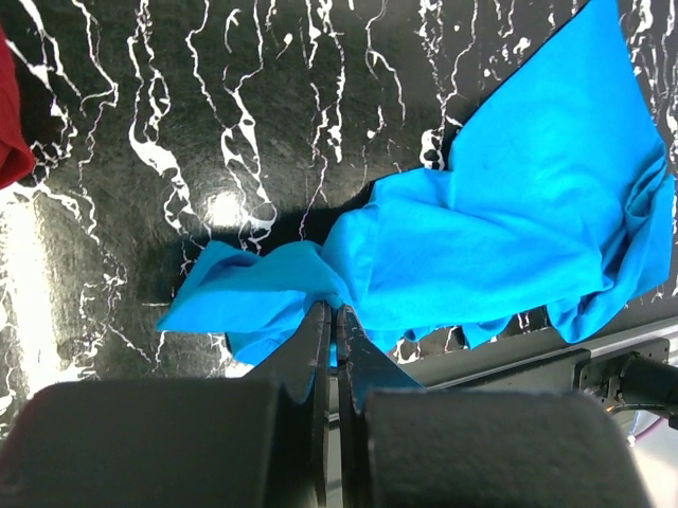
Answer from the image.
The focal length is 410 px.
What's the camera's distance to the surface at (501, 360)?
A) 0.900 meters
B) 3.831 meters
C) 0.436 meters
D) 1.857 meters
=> C)
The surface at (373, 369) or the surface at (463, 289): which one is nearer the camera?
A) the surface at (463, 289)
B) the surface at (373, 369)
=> B)
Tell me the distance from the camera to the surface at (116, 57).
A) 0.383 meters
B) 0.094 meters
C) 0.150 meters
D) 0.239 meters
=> D)
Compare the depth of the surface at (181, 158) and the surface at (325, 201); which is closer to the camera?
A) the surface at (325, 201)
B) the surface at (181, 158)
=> B)
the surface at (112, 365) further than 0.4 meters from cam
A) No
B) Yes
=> A)
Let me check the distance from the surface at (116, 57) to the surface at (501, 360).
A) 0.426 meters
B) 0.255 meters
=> A)
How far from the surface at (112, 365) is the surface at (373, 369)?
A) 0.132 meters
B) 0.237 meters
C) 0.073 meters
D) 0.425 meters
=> B)
